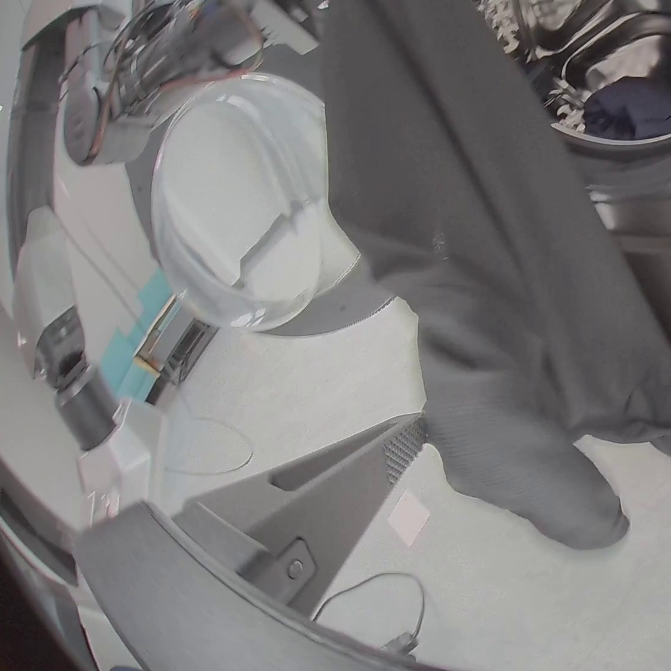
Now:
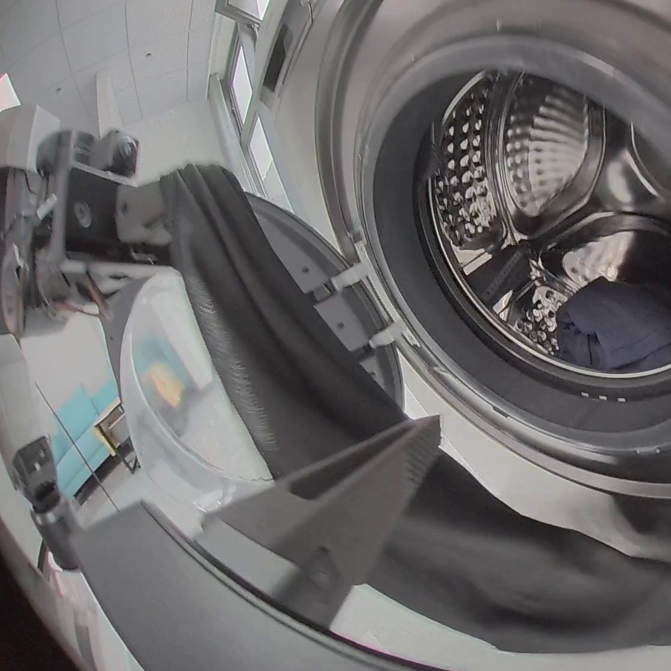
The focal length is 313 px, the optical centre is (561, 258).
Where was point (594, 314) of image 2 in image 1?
[624, 94]
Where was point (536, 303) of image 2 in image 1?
[562, 115]
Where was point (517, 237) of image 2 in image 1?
[539, 53]
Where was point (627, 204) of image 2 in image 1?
[652, 9]
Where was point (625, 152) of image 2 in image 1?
out of view
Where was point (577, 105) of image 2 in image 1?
out of view
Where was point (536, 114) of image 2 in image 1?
out of view
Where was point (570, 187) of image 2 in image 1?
out of view
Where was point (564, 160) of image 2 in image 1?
out of view
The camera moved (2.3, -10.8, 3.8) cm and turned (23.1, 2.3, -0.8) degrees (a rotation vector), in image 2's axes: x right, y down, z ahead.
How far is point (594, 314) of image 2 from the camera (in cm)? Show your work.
In image 1: (624, 94)
Lens distortion: too large to triangulate
Depth by eye ~ 35.6 cm
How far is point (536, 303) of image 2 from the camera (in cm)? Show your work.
In image 1: (562, 115)
Lens distortion: too large to triangulate
Depth by eye ~ 54.7 cm
